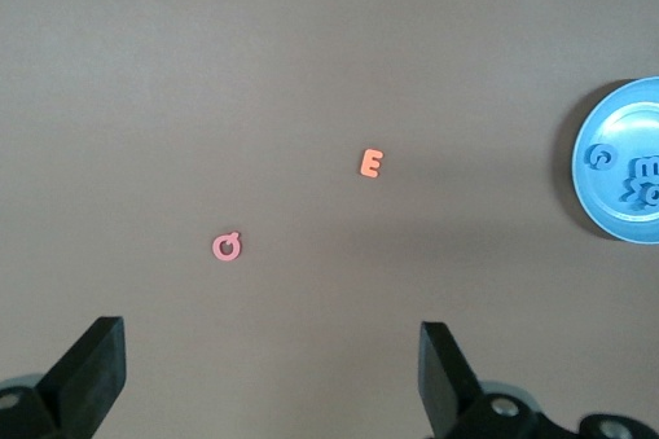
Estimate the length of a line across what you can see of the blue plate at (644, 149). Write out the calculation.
Real span ≈ 19.5 cm
Edges: (643, 79), (643, 242)
Apparent span = 242 - 79 = 163 px
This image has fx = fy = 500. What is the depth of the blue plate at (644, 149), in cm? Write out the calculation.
Distance from the camera = focal length * real span / apparent span = 500 * 19.5 / 163 = 59.8 cm
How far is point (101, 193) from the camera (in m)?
0.610
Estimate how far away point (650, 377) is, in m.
0.638
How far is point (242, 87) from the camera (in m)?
0.598
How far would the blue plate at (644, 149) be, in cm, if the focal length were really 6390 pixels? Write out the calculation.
Distance from the camera = focal length * real span / apparent span = 6390 * 19.5 / 163 = 764.4 cm
